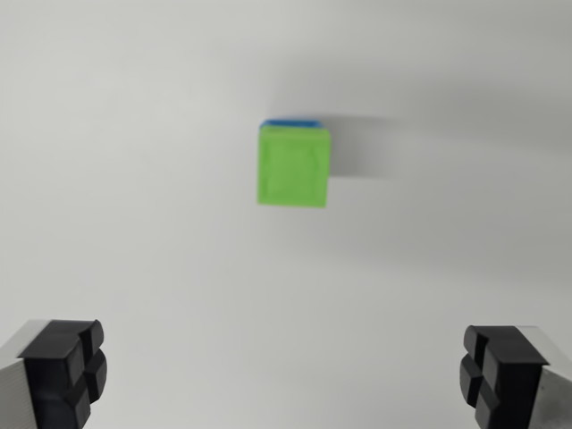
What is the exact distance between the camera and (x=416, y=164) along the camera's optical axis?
44.2cm

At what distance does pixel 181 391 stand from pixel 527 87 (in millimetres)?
477

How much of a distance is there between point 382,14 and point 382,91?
2.58 inches

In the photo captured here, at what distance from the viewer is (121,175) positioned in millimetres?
450

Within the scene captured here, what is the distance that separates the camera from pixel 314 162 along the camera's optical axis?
1.111ft

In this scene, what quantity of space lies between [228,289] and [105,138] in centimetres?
19.5

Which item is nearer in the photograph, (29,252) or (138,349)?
(29,252)

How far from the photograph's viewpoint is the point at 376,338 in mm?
495

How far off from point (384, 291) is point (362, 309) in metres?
0.031

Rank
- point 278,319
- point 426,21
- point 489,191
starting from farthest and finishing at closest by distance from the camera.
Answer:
point 278,319 → point 489,191 → point 426,21

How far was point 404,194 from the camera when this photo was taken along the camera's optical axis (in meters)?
0.450

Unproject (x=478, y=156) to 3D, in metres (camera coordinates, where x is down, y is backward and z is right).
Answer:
(-0.057, -0.438, 0.179)

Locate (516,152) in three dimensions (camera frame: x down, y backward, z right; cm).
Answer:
(-6.1, -43.7, 21.4)

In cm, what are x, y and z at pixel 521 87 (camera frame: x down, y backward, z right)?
(-11.9, -42.0, 21.1)

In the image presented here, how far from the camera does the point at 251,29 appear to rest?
410 millimetres

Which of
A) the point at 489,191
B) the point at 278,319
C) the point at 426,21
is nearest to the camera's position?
the point at 426,21

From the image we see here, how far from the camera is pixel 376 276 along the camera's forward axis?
47.5 centimetres

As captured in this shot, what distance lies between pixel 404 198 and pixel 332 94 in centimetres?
12.5

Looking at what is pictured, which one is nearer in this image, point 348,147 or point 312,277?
point 348,147

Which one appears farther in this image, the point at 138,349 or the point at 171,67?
the point at 138,349

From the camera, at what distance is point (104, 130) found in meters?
0.438

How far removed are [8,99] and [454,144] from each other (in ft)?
1.397

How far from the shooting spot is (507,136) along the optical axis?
1.419ft
